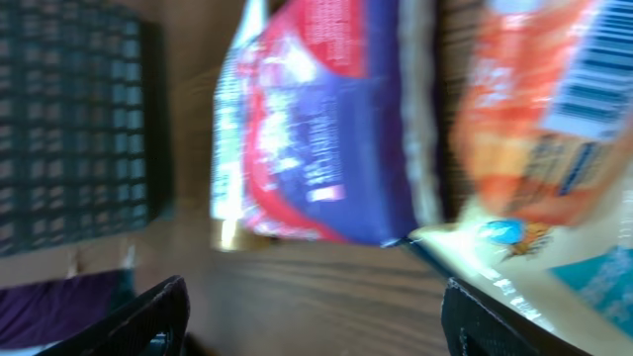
how to center the jaws on the packet at (323,129)? left or right, up or down, how much
Answer in a sentence.

Translate 4 mm right and 30 mm up.

do i go right to grab the barcode at (587,114)?

yes

In the gripper's own coordinates, how far up or down is the barcode at (587,114) from its approach axis? Tell me briefly.

A correction of 54 mm up.

How far forward until the jaws are level with the packet at (323,129)? Tell me briefly.

Estimated 69 mm.

